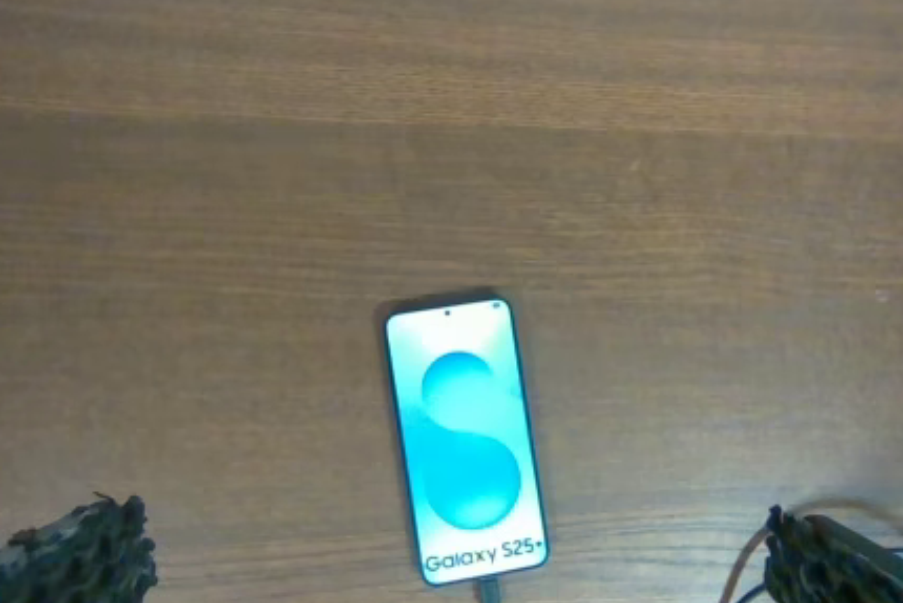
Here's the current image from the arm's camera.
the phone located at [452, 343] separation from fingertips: 0.298 m
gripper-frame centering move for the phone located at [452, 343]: 0.012 m left, 0.121 m down
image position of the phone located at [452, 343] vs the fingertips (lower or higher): higher
